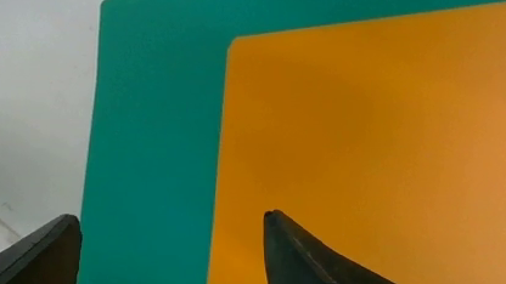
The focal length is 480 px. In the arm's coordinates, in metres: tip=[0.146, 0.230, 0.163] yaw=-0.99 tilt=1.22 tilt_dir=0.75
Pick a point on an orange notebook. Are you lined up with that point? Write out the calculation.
Orange notebook: pixel (405, 146)
Where the gripper would land if lowered vertically: (283, 259)
Error right in the image ≈ 0.068 m
Error up in the image ≈ 0.053 m
Image right, in the arm's axes = (cos(yaw), sin(yaw)) = (cos(-0.99), sin(-0.99)) = (0.549, -0.836)
Image up, in the arm's axes = (-sin(yaw), cos(yaw)) = (0.836, 0.549)
Move = error right * image right + error up * image up = 0.068 * (0.549, -0.836) + 0.053 * (0.836, 0.549) = (0.082, -0.028) m
Target = tip + move = (0.146, 0.230) + (0.082, -0.028) = (0.228, 0.202) m
Distance to move = sqrt(0.082^2 + (-0.028)^2) = 0.087 m
Lined up (within 0.02 m)? 0.087 >= 0.02, so no
